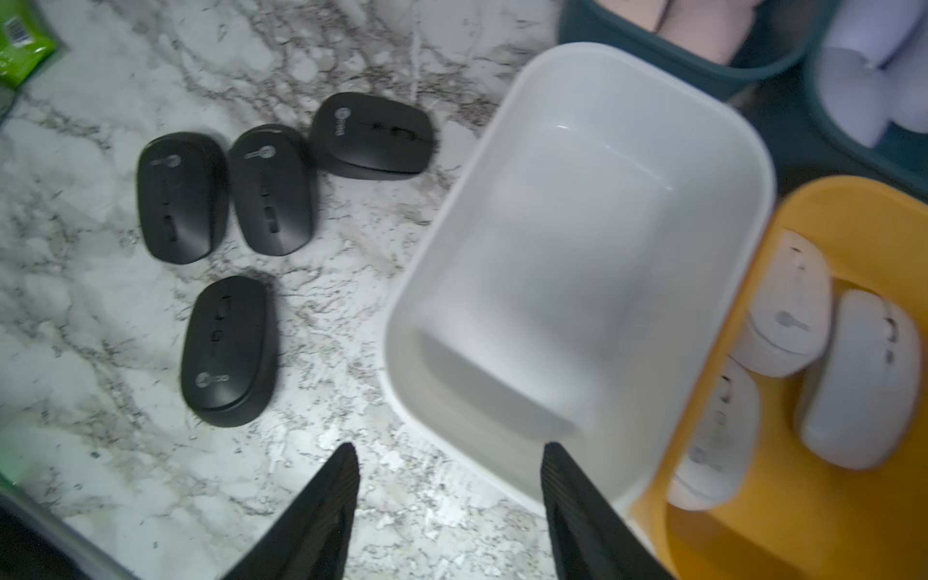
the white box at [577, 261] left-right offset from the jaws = 9.5 cm to the right
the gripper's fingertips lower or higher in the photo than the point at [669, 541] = higher
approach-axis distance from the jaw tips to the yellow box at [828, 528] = 6.7 cm
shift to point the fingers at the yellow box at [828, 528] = 25.3 cm to the right, 14.9 cm down
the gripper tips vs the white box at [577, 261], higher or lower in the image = lower
